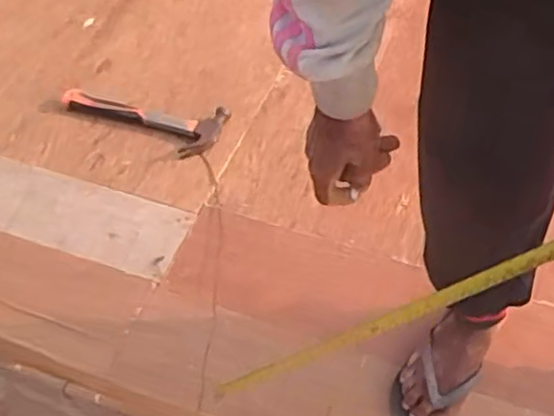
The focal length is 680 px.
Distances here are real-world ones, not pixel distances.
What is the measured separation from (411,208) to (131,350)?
0.512 m

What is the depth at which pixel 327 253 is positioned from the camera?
3.632 ft

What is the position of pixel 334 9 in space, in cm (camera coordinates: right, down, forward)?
(4.2, -14.5, 49.2)

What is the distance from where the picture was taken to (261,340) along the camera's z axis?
1.020 metres

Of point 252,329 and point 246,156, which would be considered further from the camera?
point 246,156

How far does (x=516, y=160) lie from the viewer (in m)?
0.720

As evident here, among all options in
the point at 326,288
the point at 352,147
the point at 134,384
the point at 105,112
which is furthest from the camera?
the point at 105,112

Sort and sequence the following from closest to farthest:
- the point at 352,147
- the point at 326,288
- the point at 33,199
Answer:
the point at 352,147
the point at 326,288
the point at 33,199

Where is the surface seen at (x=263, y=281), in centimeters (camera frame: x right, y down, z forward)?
(-2.1, 11.7, 108.8)

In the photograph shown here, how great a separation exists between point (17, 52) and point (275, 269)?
819 mm

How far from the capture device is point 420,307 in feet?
2.345

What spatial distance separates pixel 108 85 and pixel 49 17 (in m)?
0.295

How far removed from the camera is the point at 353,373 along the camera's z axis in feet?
3.266

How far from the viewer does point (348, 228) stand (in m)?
1.127

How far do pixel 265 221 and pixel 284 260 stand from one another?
0.086 meters

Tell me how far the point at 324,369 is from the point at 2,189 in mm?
660

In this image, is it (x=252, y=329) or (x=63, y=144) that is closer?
(x=252, y=329)

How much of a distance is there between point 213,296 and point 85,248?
0.781 ft

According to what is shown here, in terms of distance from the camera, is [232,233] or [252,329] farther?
[232,233]

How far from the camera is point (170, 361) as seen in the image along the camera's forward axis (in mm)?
997

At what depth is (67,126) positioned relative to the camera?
133.6cm

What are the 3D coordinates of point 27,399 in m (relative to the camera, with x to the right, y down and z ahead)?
(-0.437, 0.335, 1.220)

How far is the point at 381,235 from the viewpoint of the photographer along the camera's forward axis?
1.136 meters
